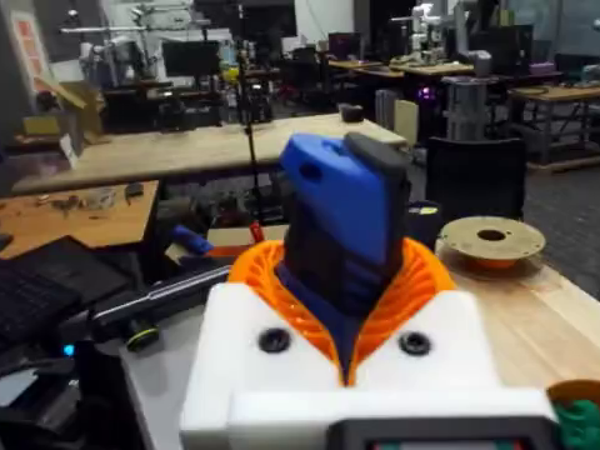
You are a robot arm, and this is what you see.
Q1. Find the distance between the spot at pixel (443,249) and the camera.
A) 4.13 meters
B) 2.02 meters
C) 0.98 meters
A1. C

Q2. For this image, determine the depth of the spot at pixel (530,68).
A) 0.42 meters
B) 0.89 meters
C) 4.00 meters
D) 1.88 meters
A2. C

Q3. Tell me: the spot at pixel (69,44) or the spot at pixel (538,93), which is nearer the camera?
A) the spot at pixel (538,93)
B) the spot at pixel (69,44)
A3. A

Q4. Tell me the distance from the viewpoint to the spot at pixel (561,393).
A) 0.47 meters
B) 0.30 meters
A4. A

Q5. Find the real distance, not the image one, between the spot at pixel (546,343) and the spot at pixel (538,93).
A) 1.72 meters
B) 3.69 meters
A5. B

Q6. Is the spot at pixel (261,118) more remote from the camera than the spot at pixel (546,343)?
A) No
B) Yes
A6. B

